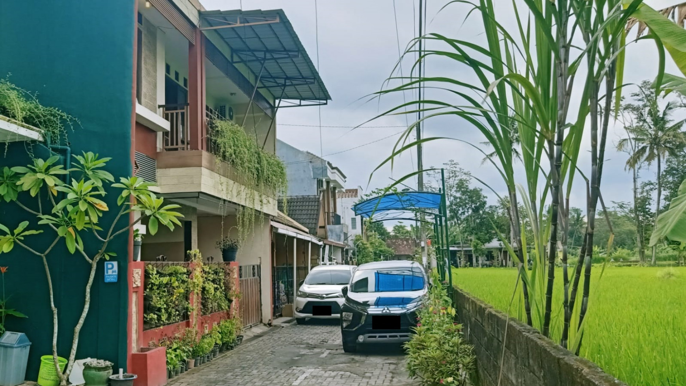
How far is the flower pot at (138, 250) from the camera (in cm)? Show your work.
Edge pixels: (137, 240), (136, 261)
Real size ≈ 31.9 cm
Size in the image = √((137 − 136)² + (261 − 240)²) = 21 px
Focal length ≈ 550 px
Distance from the camera = focal length × real size / size in the image = 550 × 31.9 / 21 = 835.5 cm
